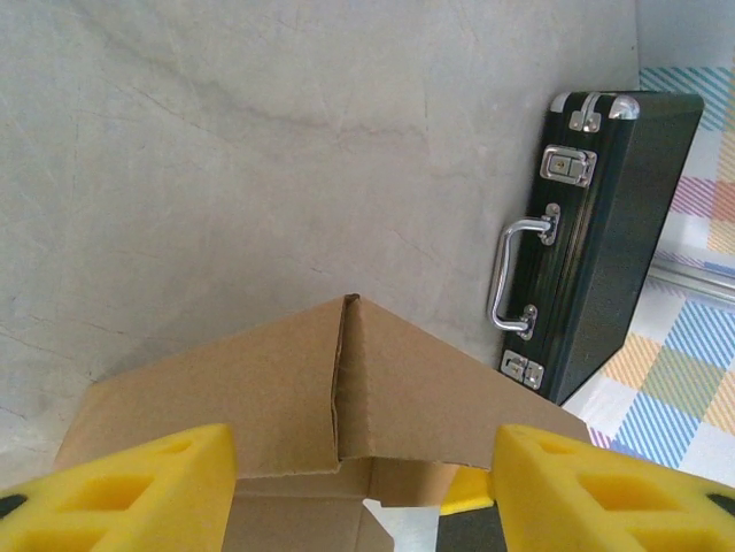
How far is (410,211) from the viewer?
11.32 inches

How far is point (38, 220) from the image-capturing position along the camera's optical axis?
15.3 centimetres

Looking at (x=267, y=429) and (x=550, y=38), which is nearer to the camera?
(x=267, y=429)

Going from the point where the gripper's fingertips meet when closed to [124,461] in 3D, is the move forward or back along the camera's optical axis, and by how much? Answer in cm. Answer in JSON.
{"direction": "back", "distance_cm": 2.0}

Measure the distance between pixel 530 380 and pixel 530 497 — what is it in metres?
0.38

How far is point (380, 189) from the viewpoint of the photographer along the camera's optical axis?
0.26 m

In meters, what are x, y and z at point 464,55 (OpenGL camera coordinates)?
(0.063, 0.135, -0.273)

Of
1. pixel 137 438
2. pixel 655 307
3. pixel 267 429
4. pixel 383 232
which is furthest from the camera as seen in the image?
pixel 655 307

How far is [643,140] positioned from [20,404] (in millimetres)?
418

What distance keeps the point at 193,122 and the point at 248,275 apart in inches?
2.94

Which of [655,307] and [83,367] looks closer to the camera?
[83,367]

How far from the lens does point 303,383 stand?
105mm

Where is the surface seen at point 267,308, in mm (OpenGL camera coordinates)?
(-49, -16, -235)

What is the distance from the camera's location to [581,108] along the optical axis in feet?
1.10

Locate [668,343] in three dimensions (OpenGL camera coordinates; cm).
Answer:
(50.4, -10.7, -73.0)

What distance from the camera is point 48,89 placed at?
143 mm

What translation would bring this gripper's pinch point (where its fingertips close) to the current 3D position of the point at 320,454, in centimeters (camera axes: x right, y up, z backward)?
(-0.9, -0.2, -0.1)

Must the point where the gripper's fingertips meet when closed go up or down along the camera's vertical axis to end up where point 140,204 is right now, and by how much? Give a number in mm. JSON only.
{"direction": "up", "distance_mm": 64}

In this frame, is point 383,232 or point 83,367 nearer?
point 83,367

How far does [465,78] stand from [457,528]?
263 millimetres

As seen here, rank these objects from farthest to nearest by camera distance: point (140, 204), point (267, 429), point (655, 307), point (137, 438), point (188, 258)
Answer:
point (655, 307) > point (188, 258) > point (140, 204) > point (137, 438) > point (267, 429)

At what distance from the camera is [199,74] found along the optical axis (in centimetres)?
17.3

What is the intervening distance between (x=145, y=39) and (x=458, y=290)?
275 mm

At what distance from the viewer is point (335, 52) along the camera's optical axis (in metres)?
0.21

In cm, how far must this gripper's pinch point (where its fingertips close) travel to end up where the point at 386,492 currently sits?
21.0

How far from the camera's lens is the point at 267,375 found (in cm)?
11.7

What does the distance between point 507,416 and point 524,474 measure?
7.5cm
